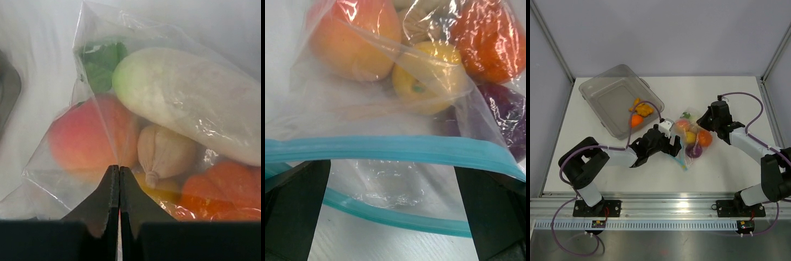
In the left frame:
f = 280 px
Is the gripper lined up with the white radish near <205, 104> to within 2 centimeters? True or false?
False
Is the gripper lined up with the garlic bulb near <166, 151> to within 3 centimeters? True or false?
False
How much more must the gripper move forward for its fingers to be level with the garlic bulb near <166, 151>? Report lengths in cm. Digits only.
3.4
Forward gap along the gripper's pointing direction between gripper tips and the white radish near <205, 104>? Report lengths in cm. Digits only.
5.0
